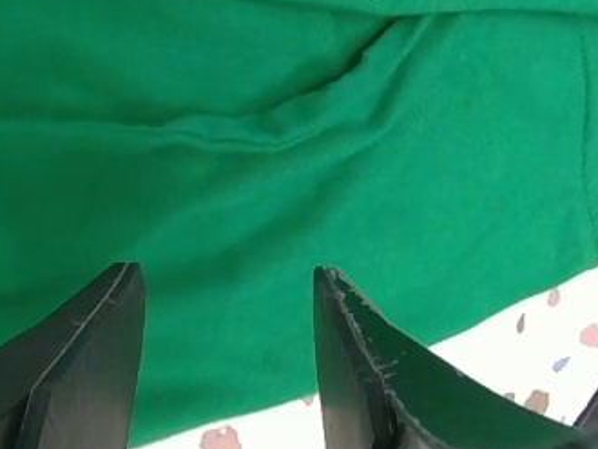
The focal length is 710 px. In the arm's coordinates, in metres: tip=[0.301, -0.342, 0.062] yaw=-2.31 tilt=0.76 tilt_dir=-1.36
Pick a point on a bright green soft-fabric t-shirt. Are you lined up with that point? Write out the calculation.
Bright green soft-fabric t-shirt: at (231, 4)
Going straight down, the gripper lands at: (153, 217)
Gap right in the picture ≈ 0.024 m
Gap up in the picture ≈ 0.054 m
Picture right, in the arm's axes = (cos(yaw), sin(yaw)) = (cos(-2.31), sin(-2.31)) = (-0.674, -0.739)
Picture up, in the arm's axes = (-sin(yaw), cos(yaw)) = (0.739, -0.674)
Move = gap right * picture right + gap up * picture up = 0.024 * (-0.674, -0.739) + 0.054 * (0.739, -0.674) = (0.024, -0.054) m
Target = tip + move = (0.301, -0.342) + (0.024, -0.054) = (0.325, -0.396) m
Distance to move = sqrt(0.024^2 + (-0.054)^2) = 0.059 m
Lined up (within 0.02 m)? 0.059 >= 0.02, so no
